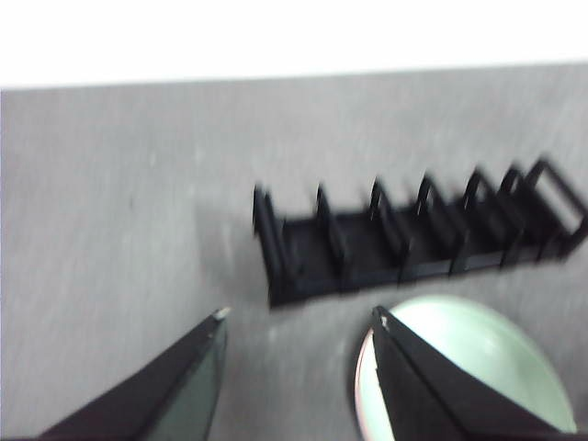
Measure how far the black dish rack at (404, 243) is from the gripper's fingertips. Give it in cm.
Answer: 35.4 centimetres
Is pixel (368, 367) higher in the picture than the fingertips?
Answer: no
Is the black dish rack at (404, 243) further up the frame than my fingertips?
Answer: yes
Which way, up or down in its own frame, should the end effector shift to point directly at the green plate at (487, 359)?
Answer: down
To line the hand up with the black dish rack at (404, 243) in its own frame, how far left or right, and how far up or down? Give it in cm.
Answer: right: 11.3 centimetres, down: 11.3 centimetres
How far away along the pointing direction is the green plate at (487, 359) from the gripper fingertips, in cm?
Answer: 26.7 centimetres
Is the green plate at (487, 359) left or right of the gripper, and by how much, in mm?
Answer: right: 200 millimetres
